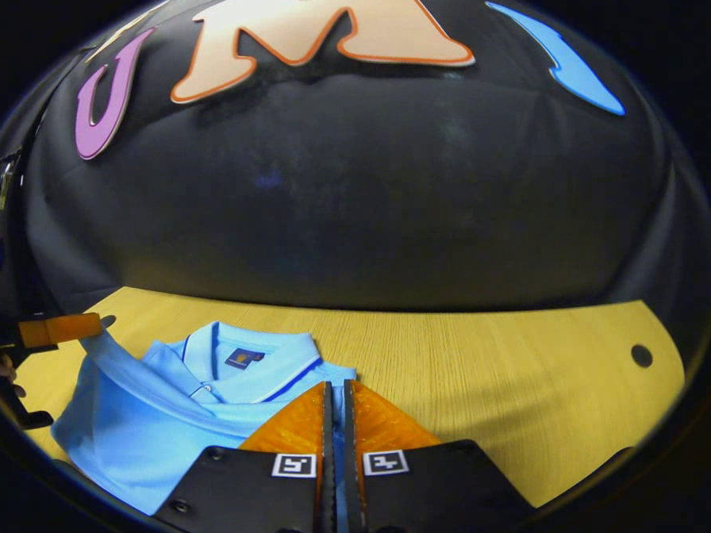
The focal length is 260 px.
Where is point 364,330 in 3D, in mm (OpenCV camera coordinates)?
(11, 83, 284)

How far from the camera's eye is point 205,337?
0.884 ft

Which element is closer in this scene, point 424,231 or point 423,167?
point 423,167

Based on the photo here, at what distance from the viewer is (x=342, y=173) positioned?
0.786 ft

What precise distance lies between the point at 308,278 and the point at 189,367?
192 mm

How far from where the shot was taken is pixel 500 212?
23.8cm

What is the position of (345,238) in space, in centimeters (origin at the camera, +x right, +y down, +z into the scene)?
(-1.1, -3.5, 27.4)

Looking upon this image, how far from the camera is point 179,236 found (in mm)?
295

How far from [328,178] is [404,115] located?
10.8 cm

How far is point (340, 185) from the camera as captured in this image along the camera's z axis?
0.25 meters

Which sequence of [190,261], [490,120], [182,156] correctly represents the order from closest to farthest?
[490,120]
[182,156]
[190,261]

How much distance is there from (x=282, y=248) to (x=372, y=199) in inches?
4.80

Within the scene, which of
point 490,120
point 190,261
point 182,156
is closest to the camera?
point 490,120

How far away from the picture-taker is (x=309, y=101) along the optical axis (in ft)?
0.67

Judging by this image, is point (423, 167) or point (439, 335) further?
point (439, 335)

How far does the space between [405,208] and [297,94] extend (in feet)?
0.59

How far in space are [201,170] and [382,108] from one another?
221 mm

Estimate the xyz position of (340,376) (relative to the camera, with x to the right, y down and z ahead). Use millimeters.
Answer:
(-13, 116, 217)

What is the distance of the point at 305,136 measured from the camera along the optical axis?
22.3cm

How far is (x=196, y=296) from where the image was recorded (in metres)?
0.35

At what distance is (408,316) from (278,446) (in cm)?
25.0

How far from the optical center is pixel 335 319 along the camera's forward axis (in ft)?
1.01

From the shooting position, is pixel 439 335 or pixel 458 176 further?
pixel 439 335
